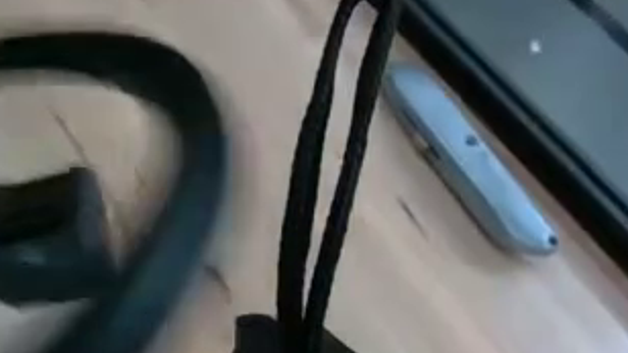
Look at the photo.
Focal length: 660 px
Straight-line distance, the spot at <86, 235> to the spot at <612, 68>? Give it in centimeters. Roughly 189.7 cm.
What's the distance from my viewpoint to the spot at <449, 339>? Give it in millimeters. Roughly 330 mm.
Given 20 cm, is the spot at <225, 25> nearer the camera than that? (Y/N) N.
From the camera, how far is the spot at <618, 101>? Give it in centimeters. Roughly 177.9 cm.
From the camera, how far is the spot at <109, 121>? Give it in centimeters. Roughly 35.4 cm.
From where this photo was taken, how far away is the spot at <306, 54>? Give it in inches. Roughly 16.7 in.
